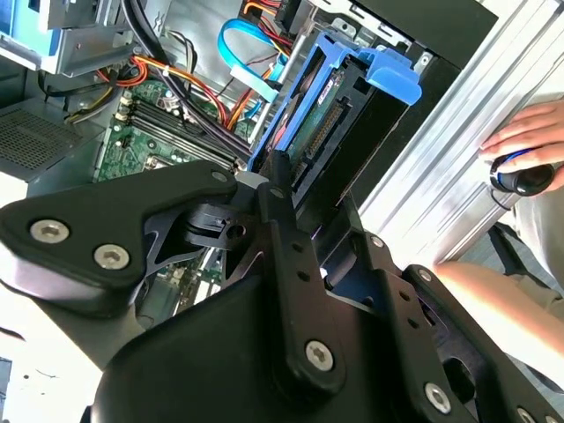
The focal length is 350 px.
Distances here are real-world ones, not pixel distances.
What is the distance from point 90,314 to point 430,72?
24.4cm

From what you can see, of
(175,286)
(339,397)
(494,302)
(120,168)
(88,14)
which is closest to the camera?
(339,397)

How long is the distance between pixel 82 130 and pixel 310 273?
41.1 cm

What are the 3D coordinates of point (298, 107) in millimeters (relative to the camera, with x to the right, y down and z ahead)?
(8, -47, 160)

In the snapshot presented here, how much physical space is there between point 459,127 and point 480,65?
72mm

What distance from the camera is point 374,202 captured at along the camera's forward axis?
0.483 metres

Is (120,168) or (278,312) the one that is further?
(120,168)

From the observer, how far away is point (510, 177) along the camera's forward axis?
0.419 metres

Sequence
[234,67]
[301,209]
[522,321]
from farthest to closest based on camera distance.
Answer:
[522,321]
[234,67]
[301,209]

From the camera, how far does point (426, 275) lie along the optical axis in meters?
0.118

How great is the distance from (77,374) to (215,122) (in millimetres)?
313

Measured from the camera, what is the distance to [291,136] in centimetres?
15.4

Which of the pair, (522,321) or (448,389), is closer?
(448,389)

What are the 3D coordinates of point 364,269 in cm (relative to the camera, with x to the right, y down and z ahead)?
(2.7, 1.9, 11.2)

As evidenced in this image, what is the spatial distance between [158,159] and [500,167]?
0.420 meters

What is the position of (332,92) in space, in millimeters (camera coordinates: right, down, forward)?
(20, -45, 134)

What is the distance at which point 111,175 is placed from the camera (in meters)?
0.454

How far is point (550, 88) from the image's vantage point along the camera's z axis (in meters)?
0.401

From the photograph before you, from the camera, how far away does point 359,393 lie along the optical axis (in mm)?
69

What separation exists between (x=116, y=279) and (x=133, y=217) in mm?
19

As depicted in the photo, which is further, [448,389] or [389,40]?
[389,40]

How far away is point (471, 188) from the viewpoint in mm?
466

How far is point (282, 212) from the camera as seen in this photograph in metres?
0.105
